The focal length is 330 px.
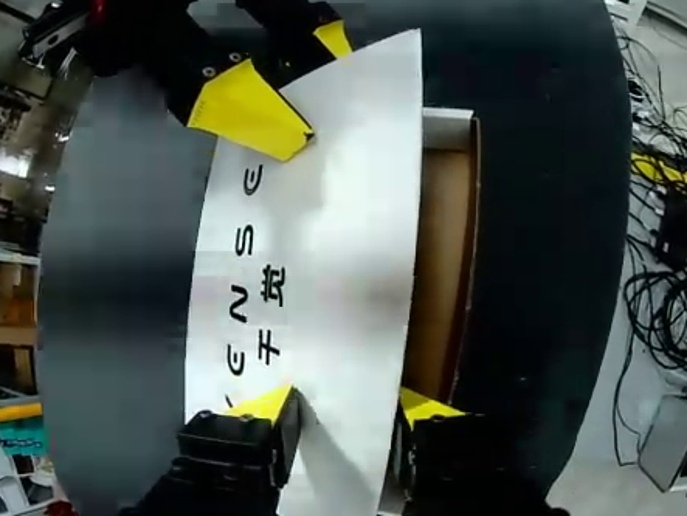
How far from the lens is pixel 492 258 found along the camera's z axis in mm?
158

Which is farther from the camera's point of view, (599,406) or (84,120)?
(84,120)

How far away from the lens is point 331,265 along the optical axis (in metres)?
0.10

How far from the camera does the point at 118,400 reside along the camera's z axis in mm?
254

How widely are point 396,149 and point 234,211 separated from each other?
8.4 centimetres

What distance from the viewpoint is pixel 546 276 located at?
0.15 meters

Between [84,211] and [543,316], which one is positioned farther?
[84,211]

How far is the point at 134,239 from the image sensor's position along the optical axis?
25.7 cm

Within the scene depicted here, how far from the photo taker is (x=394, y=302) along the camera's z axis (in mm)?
83

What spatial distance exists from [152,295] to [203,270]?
12.6 cm

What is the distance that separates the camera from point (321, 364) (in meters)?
0.10

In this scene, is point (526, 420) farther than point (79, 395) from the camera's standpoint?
No

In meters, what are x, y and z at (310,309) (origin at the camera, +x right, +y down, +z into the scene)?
(-0.011, 0.017, 0.106)

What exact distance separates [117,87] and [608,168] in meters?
0.53

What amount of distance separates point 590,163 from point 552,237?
0.05m

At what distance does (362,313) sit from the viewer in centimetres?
8.9

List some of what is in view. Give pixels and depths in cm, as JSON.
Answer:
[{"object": "white box lid", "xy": [312, 214], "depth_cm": 10.9}, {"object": "open box", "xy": [450, 126], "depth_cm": 13.3}]

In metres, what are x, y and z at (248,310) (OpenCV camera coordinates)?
(-0.038, 0.021, 0.128)
